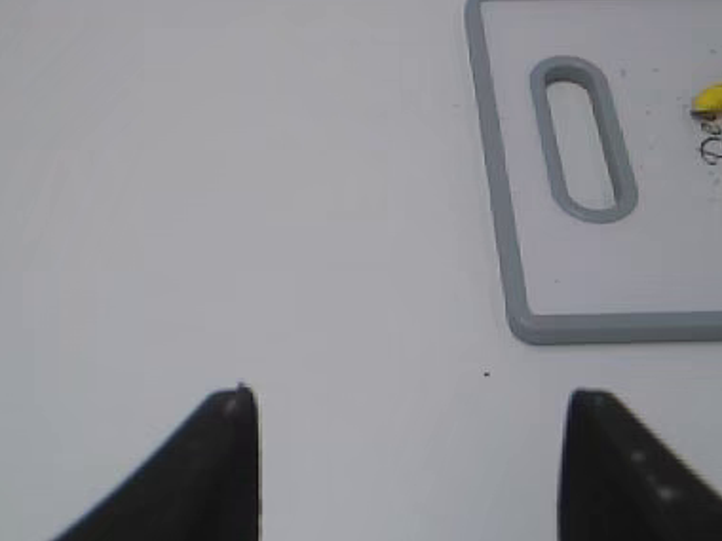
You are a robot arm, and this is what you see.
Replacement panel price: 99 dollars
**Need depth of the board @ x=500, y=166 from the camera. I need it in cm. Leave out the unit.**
44.5

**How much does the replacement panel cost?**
99 dollars

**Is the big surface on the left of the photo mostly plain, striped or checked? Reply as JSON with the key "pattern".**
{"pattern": "plain"}

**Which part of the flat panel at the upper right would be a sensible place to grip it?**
its raised outer rim

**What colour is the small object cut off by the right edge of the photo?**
yellow

